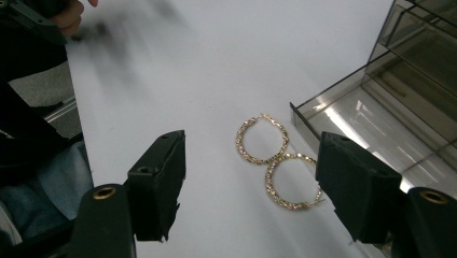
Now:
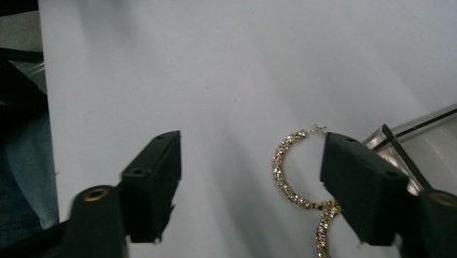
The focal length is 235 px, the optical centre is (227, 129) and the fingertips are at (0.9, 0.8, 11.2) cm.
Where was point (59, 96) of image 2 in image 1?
[89, 121]
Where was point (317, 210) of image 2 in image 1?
[265, 164]
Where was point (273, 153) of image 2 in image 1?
[235, 134]
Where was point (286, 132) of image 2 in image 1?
[243, 120]
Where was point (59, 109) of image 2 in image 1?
[90, 130]
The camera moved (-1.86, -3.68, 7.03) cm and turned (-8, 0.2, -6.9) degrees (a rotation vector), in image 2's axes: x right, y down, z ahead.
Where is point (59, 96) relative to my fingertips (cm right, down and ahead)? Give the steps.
In image 1: (89, 121)
Lens distortion: small
Without the rotation = (89, 121) rotated by (8, -0.2, 6.9) degrees = (89, 71)
Disparity in x = 89 − 59 = 30 px
Pixels from centre = 89 − 227 = -138 px
Depth = (focal length × move right − pixels from centre × move ahead) / disparity = (235 × (-1.86) − (-138) × 7.03) / 30 = (-437.1 − (-970.14)) / 30 = 533.04 / 30 = 17.8 cm
Right of the camera ≈ -12.9 cm
Down from the camera ≈ -2.6 cm
From the fingertips = (right, down, depth) − fingertips = (-12.9, -2.6, 17.8) − (0.9, 0.8, 11.2) = (-13.8, -3.4, 6.6) cm
Would closing now pinch that exact spot? no
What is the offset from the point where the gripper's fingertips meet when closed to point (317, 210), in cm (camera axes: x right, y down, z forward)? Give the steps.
In image 1: (265, 164)
Lens distortion: small
Without the rotation = (265, 164) rotated by (8, -0.2, 6.9) degrees = (261, 135)
Disparity in y = 135 − 210 = -75 px
Pixels from centre = 135 − 129 = 6 px
Depth = (focal length × move down − pixels from centre × move ahead) / disparity = (235 × (-3.68) − 6 × 7.03) / (-75) = (-864.8 − 42.18) / (-75) = -906.98 / (-75) = 12.1 cm
Right of the camera = (x − centre x) × depth / focal length = (317 − 227) × 12.1 / 235 = 4.6 cm
Down from the camera = (y − centre y) × depth / focal length = (210 − 129) × 12.1 / 235 = 4.2 cm
From the fingertips = (right, down, depth) − fingertips = (4.6, 4.2, 12.1) − (0.9, 0.8, 11.2) = (3.7, 3.4, 0.9) cm
Would closing now pinch that exact spot? no
